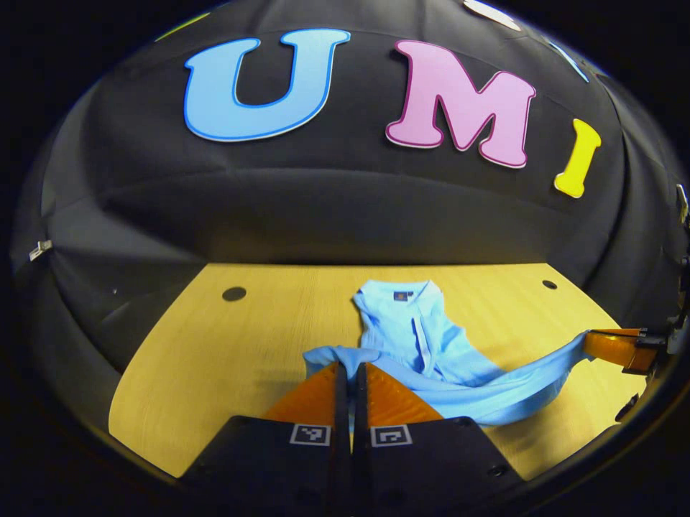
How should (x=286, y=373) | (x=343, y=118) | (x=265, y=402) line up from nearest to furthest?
1. (x=265, y=402)
2. (x=286, y=373)
3. (x=343, y=118)

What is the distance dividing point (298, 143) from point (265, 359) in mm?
390

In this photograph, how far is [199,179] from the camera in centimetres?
35.6

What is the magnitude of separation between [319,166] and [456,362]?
421 mm

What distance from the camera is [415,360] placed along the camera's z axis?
273 millimetres

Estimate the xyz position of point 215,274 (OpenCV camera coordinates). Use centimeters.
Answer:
(-30.1, 4.1, 47.2)

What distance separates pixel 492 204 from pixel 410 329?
36.5 cm

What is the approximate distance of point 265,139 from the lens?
333mm

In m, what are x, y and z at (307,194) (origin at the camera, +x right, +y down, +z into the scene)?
(-0.072, -0.137, 0.416)

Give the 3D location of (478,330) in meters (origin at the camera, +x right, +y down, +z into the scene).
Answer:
(0.227, 0.140, 0.327)

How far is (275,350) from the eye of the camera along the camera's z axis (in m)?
0.294

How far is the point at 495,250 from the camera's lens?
0.511 meters

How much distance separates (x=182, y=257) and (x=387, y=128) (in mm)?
549

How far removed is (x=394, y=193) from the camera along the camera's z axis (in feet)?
1.384

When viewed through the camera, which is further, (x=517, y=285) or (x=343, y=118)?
(x=517, y=285)

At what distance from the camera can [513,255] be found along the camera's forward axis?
52.1 cm

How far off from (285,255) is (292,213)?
0.115m

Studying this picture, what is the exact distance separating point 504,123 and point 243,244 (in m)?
0.630

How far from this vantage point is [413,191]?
418 millimetres

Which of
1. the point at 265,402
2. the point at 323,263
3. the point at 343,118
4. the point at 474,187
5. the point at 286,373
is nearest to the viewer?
the point at 265,402

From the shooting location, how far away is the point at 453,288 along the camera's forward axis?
45.1 cm

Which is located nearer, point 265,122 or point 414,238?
point 265,122

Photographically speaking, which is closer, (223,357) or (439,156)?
(223,357)
